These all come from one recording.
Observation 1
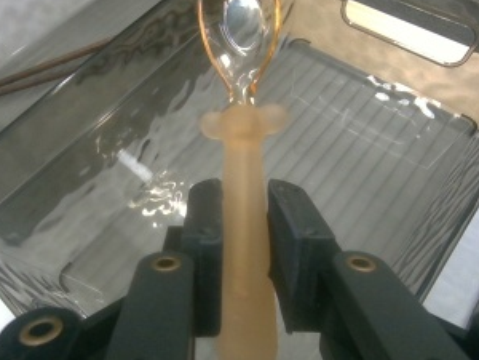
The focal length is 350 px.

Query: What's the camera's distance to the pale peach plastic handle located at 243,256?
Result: 81mm
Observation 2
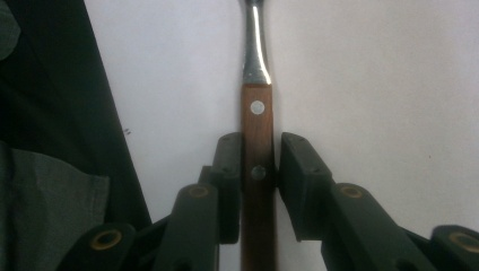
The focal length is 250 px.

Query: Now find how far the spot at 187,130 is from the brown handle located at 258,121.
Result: 39mm
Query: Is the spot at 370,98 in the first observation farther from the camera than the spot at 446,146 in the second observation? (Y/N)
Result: Y
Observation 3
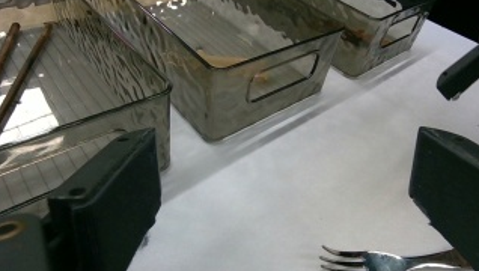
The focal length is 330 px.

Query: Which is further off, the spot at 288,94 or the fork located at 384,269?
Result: The spot at 288,94
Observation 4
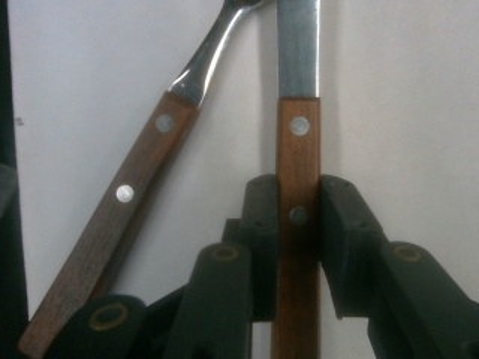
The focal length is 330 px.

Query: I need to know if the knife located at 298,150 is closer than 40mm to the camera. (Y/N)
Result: N
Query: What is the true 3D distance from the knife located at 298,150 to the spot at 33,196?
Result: 100mm
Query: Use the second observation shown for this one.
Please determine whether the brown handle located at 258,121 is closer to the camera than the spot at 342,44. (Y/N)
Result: Y
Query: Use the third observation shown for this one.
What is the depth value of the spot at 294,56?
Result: 269mm
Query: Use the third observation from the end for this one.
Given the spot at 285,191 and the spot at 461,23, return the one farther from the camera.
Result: The spot at 461,23
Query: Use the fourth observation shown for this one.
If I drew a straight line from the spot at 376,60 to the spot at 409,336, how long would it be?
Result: 101mm
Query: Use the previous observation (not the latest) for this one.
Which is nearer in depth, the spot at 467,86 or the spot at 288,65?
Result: The spot at 467,86
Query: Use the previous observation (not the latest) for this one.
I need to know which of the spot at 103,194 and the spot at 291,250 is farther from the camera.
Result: The spot at 291,250
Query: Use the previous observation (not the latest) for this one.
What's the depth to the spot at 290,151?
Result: 283mm
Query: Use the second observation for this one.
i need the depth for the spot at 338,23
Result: 115mm
